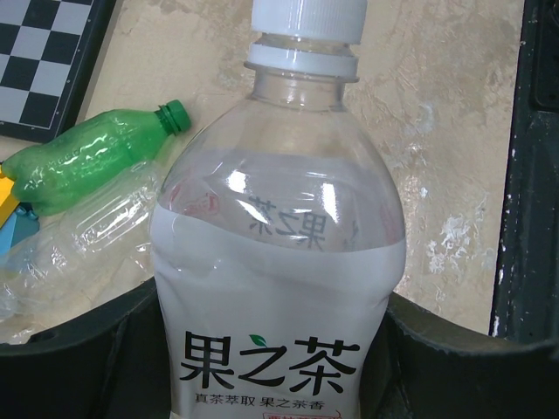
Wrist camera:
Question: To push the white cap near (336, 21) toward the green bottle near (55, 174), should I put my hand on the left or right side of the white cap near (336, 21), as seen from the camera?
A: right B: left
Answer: A: right

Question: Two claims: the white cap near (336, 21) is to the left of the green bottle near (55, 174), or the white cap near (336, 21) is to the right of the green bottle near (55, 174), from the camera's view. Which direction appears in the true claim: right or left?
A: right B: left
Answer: A: right

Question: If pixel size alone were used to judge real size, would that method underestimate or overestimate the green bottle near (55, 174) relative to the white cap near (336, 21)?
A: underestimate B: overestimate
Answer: A: underestimate

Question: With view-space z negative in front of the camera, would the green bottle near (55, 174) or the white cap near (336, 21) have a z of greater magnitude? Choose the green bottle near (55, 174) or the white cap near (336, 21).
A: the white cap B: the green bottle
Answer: B: the green bottle

